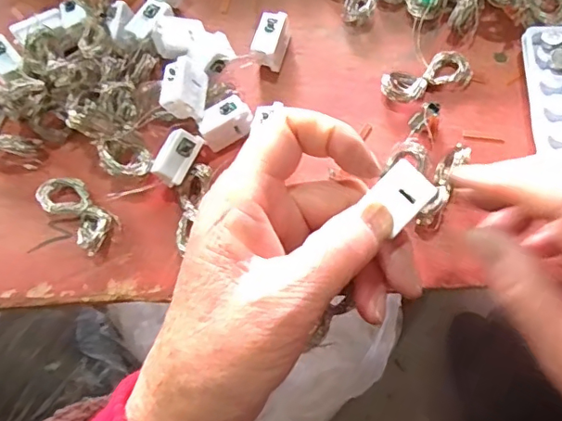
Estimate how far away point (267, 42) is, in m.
0.281
